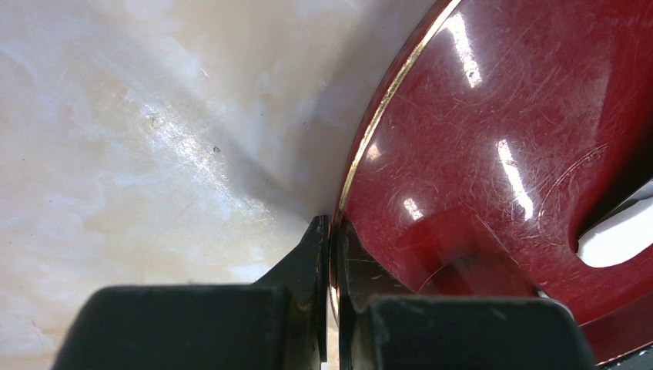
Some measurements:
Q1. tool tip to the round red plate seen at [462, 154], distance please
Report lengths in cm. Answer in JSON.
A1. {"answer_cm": 6.5}

